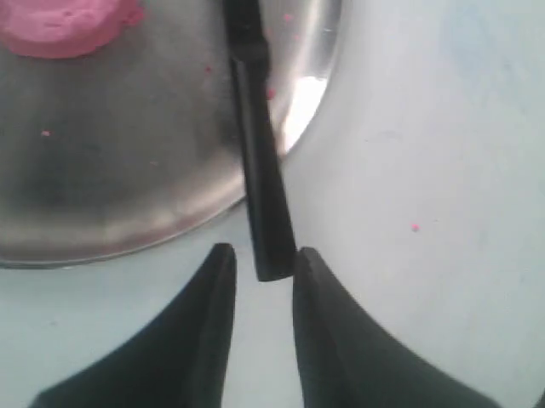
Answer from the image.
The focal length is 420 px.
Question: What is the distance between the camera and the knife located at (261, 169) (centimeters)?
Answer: 21.1 cm

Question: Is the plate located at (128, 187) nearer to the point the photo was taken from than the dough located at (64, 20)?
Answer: no

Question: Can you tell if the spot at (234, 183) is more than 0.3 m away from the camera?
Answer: no

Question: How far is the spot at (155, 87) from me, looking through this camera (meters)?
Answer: 0.210 m

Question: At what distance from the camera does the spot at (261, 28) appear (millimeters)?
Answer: 216 mm

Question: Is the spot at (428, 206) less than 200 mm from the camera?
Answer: no

